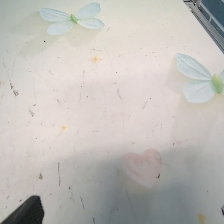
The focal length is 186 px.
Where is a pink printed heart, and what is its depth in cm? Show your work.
Location: (143, 170)
Endpoints: (121, 161), (160, 171)
Span in pixels = √((160 − 121)² + (171 − 161)²) = 40 px
True span ≈ 3.7 cm
Depth = focal length × true span / span in pixels = 186 × 3.7 / 40 = 17.2 cm
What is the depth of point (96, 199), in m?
0.152
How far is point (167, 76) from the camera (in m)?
0.240
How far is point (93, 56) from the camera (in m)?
0.257
